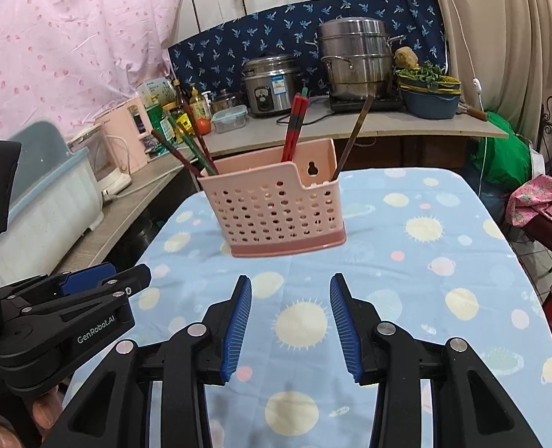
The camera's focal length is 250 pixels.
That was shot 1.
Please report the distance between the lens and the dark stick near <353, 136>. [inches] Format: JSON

{"estimate_in": 10.8}

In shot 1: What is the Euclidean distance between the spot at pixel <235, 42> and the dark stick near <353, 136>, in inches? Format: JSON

{"estimate_in": 44.9}

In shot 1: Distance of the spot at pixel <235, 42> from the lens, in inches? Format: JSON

{"estimate_in": 39.6}

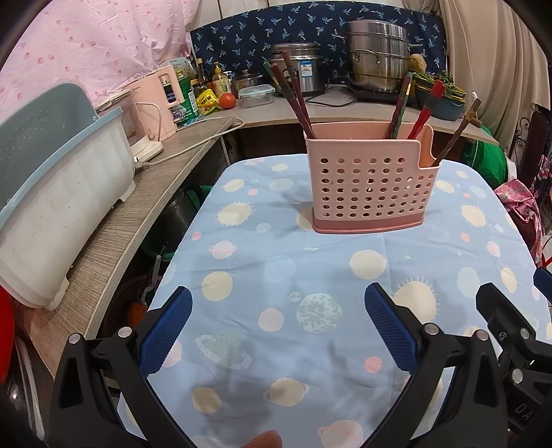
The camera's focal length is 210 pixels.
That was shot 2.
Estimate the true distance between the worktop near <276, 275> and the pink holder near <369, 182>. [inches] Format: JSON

{"estimate_in": 6.6}

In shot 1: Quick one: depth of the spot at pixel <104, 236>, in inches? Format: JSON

{"estimate_in": 17.5}

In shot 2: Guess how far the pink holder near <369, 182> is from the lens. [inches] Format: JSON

{"estimate_in": 9.5}

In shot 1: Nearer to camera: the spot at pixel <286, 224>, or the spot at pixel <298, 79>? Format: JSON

{"estimate": "spot at pixel <286, 224>"}

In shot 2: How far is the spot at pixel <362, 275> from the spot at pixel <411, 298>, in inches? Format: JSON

{"estimate_in": 2.8}

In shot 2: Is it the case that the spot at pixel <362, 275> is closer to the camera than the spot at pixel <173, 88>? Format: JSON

{"estimate": true}

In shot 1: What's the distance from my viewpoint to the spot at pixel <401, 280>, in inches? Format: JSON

{"estimate_in": 11.1}

